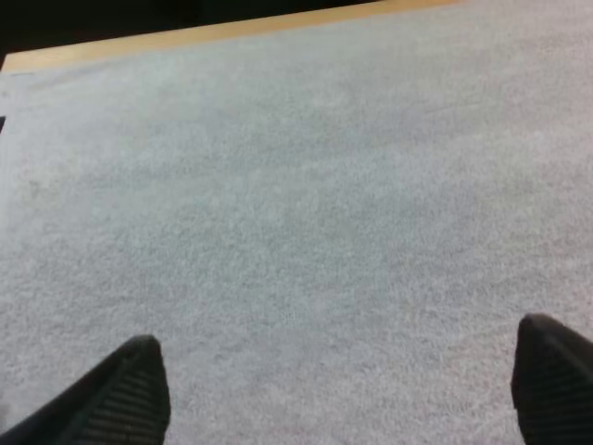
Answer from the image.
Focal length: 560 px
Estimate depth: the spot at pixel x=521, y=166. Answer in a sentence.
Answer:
The spot at pixel x=521, y=166 sits 16.9 inches from the camera.
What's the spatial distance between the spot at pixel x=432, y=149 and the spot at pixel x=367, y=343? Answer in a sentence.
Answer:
The distance from the spot at pixel x=432, y=149 to the spot at pixel x=367, y=343 is 7.2 inches.
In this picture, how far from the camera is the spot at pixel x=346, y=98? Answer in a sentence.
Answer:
The image puts the spot at pixel x=346, y=98 at a depth of 19.6 inches.
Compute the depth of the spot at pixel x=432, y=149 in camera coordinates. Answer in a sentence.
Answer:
The spot at pixel x=432, y=149 sits 17.5 inches from the camera.
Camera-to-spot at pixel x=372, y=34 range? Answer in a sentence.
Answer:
The camera is separated from the spot at pixel x=372, y=34 by 22.3 inches.
